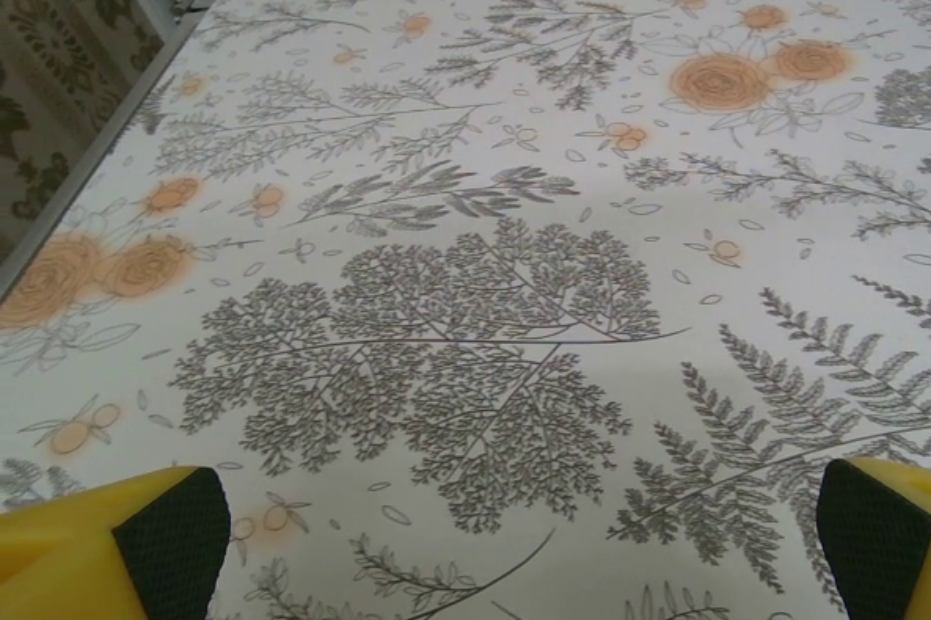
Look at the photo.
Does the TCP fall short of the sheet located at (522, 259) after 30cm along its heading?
No.
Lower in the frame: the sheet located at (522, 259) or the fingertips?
The fingertips.
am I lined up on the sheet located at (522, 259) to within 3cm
Yes.
